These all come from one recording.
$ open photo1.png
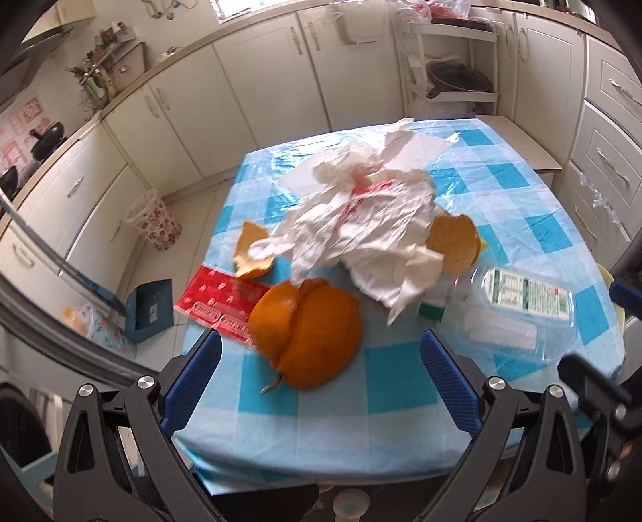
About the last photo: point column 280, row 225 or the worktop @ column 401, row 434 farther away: point column 280, row 225
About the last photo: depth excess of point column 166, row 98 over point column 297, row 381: 63.7 cm
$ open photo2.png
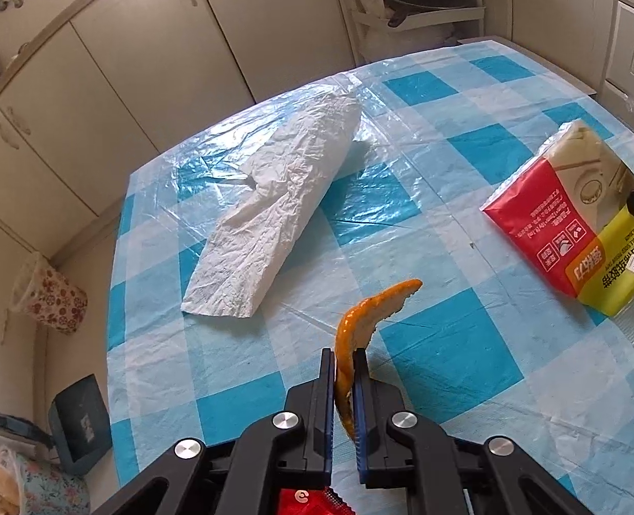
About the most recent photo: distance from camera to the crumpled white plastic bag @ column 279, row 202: 20.0 cm
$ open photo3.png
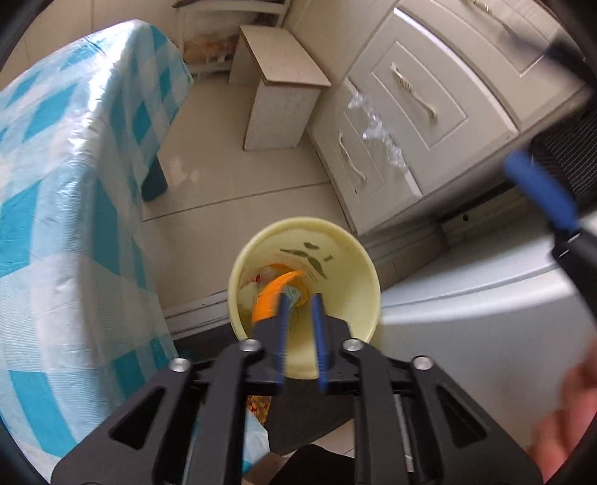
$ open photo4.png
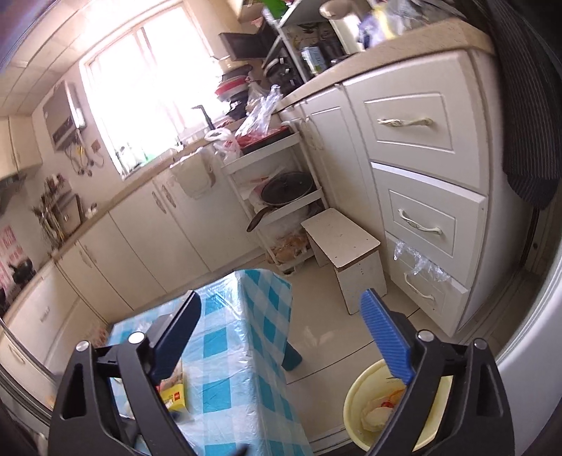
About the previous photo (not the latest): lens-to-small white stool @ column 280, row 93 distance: 45.9 cm
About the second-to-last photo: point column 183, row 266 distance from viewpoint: 47.7 cm
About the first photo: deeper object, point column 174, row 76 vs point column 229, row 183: point column 229, row 183
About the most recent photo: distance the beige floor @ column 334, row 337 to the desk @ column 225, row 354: 51.3 cm
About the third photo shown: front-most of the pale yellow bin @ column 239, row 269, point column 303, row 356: the pale yellow bin @ column 239, row 269
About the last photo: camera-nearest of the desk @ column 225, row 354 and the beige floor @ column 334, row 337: the desk
